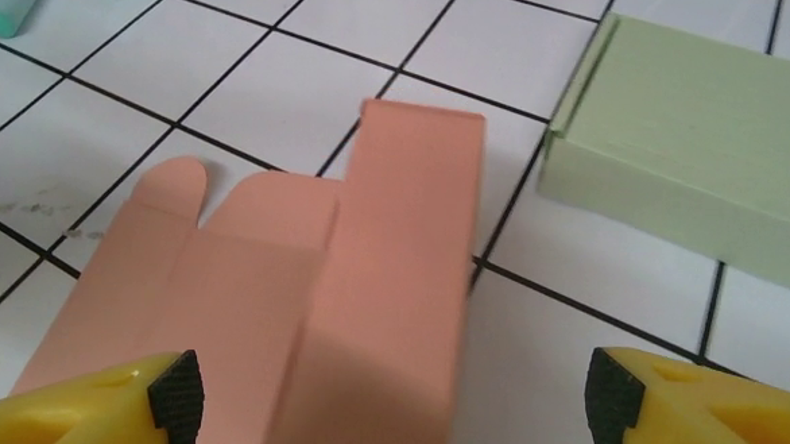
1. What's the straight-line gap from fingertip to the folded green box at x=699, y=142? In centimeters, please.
21.0 cm
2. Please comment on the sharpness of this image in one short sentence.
The image is somewhat soft and slightly blurred.
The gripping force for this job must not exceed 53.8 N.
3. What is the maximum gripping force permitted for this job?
The maximum permitted gripping force is 53.8 N.
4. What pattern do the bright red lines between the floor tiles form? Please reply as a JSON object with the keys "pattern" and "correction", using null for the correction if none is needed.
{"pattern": "grid", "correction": "The lines between the tiles are black, not bright red."}
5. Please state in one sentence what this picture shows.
A salmon-pink box-like item with flat flaps and a pale green box lie on a white tiled surface with black lines, with yellow and black gripper fingers at the lower edges.
